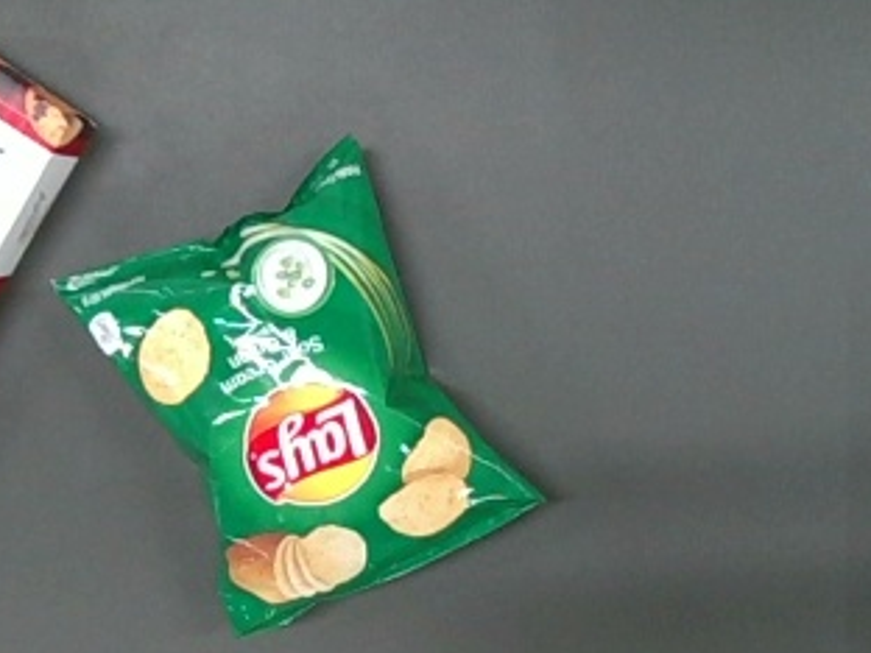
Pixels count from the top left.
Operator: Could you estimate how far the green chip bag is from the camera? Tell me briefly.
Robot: About 49.6 centimetres from the camera.
